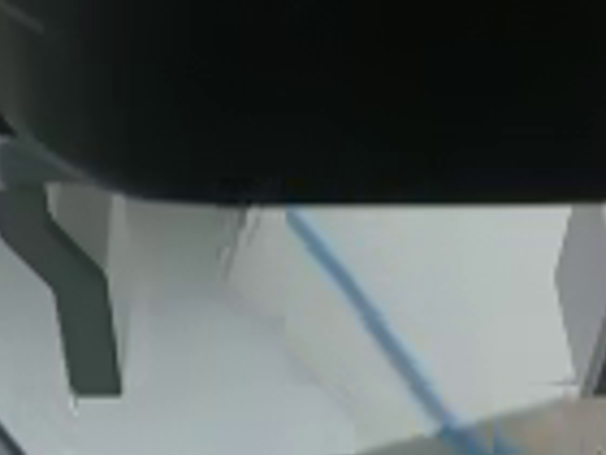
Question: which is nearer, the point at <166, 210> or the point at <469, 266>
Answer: The point at <469, 266>

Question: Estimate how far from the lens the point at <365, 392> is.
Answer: 194 cm

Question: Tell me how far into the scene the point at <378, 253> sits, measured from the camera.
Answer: 188 cm

